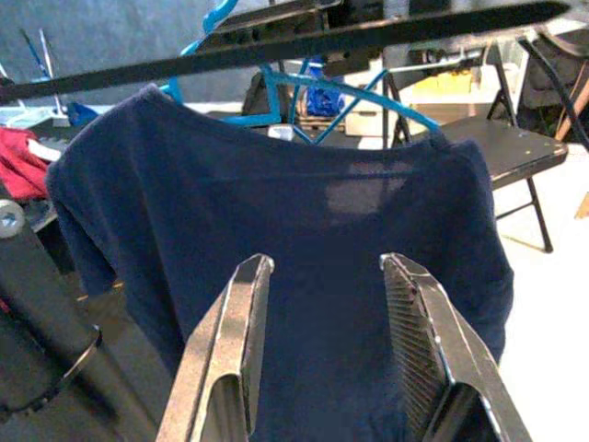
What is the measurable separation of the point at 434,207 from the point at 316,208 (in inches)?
3.69

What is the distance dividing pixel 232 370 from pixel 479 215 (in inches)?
10.70

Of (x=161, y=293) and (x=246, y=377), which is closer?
(x=246, y=377)

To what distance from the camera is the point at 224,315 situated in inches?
3.17

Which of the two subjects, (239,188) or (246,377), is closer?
(246,377)

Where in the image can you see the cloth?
(304, 211)

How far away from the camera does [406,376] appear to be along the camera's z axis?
0.280ft

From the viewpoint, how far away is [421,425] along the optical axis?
0.077 m

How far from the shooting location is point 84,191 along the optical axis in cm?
30.9

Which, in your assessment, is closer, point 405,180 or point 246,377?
point 246,377

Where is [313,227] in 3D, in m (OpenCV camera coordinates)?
(0.012, 0.008, 0.296)

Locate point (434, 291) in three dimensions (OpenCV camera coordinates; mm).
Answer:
(31, 17, 85)

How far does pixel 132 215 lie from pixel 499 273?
0.310m

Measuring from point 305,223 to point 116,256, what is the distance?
170mm

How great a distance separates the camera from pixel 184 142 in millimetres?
284

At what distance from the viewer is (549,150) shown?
3.294 ft

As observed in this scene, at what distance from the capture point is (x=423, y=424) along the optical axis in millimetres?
76

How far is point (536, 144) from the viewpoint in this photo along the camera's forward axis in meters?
1.040
